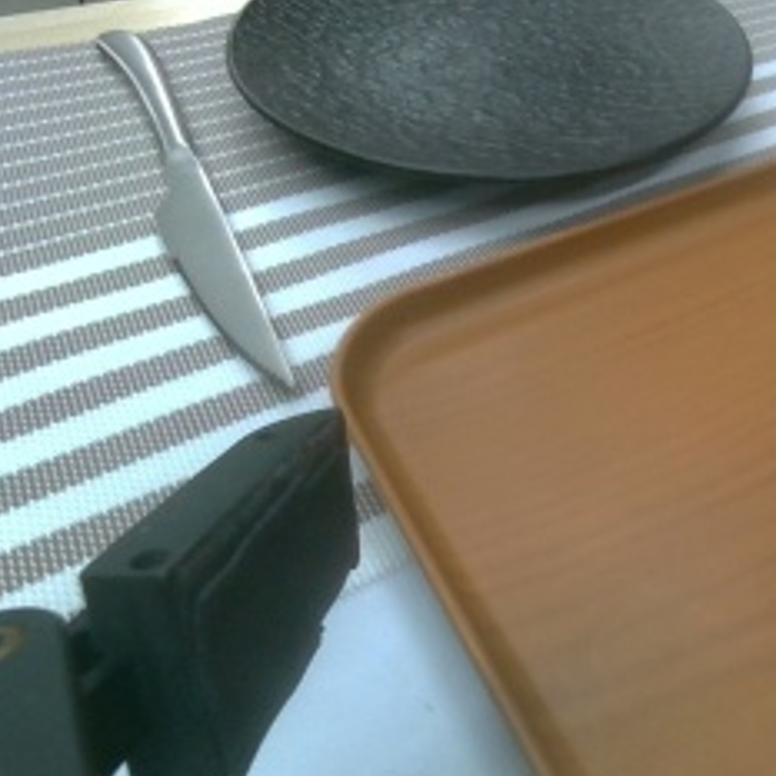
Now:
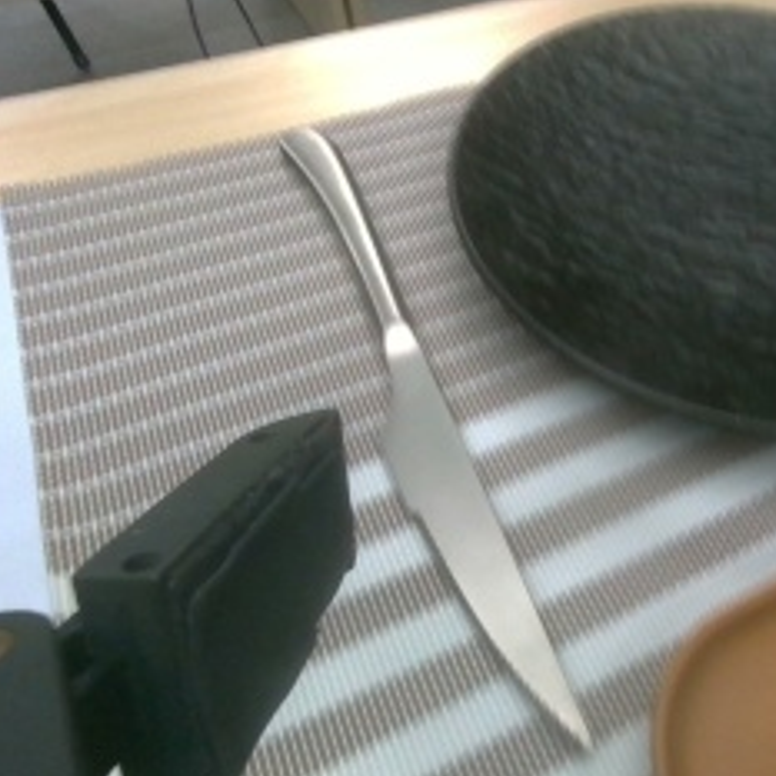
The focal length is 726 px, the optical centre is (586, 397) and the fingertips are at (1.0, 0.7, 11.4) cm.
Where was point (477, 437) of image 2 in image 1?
[241, 220]
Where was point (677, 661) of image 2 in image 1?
[352, 330]
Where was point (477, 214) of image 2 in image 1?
[251, 66]
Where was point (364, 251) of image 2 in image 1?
[160, 106]
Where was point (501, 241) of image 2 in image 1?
[270, 83]
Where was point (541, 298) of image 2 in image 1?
[300, 116]
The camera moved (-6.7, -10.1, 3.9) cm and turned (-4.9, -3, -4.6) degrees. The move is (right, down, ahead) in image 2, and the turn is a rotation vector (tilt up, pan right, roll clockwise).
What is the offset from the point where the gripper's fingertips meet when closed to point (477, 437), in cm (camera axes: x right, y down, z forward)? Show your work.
Match in image 1: (241, 220)
Lens distortion: small
Without the rotation = (241, 220) rotated by (4.9, 3, 4.6) degrees = (296, 132)
Disparity in y = 132 - 437 = -305 px
Pixels from centre = 132 - 397 = -265 px
Depth = (focal length * move down - pixels from centre * move ahead) / disparity = (726 * (-10.1) - (-265) * 3.9) / (-305) = (-7332.6 - (-1033.5)) / (-305) = -6299.1 / (-305) = 20.7 cm
Right of the camera = (x - centre x) * depth / focal length = (477 - 586) * 20.7 / 726 = -3.1 cm
Down from the camera = (y - centre y) * depth / focal length = (437 - 397) * 20.7 / 726 = 1.1 cm
From the fingertips = (right, down, depth) - fingertips = (-3.1, 1.1, 20.7) - (1.0, 0.7, 11.4) = (-4.1, 0.4, 9.3) cm
Would closing now pinch that exact spot? no
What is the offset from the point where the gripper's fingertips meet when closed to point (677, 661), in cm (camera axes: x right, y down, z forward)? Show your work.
Match in image 1: (352, 330)
Lens distortion: small
Without the rotation = (352, 330) rotated by (4.9, 3, 4.6) degrees = (399, 251)
Disparity in y = 251 - 661 = -410 px
Pixels from centre = 251 - 397 = -146 px
Depth = (focal length * move down - pixels from centre * move ahead) / disparity = (726 * (-10.1) - (-146) * 3.9) / (-410) = (-7332.6 - (-569.4)) / (-410) = -6763.2 / (-410) = 16.5 cm
Right of the camera = (x - centre x) * depth / focal length = (677 - 586) * 16.5 / 726 = 2.1 cm
Down from the camera = (y - centre y) * depth / focal length = (661 - 397) * 16.5 / 726 = 6.0 cm
From the fingertips = (right, down, depth) - fingertips = (2.1, 6.0, 16.5) - (1.0, 0.7, 11.4) = (1.1, 5.3, 5.1) cm
Would closing now pinch that exact spot? no
